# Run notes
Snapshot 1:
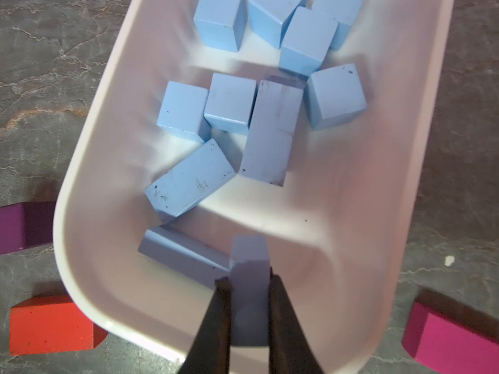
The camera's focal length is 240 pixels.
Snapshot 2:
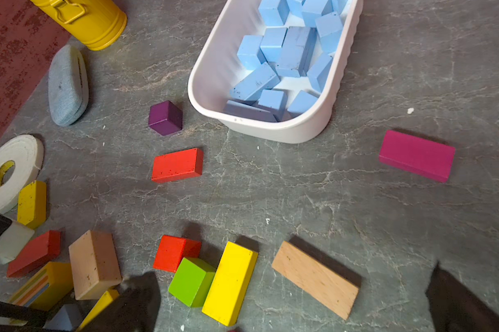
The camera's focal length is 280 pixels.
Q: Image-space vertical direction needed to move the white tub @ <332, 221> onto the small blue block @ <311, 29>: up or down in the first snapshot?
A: up
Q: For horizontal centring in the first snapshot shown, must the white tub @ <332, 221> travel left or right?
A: left
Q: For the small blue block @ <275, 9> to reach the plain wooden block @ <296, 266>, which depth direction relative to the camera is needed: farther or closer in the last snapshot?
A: closer
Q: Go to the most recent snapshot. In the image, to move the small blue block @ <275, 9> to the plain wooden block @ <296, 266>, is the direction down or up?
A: down
